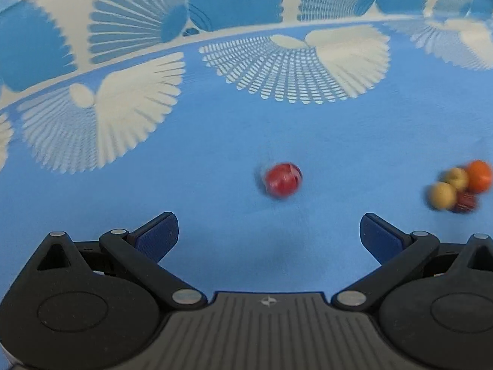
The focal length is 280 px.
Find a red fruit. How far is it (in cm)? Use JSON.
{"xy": [284, 178], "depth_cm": 24.2}
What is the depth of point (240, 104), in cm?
31.6
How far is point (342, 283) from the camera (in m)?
0.206
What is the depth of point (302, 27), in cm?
39.5
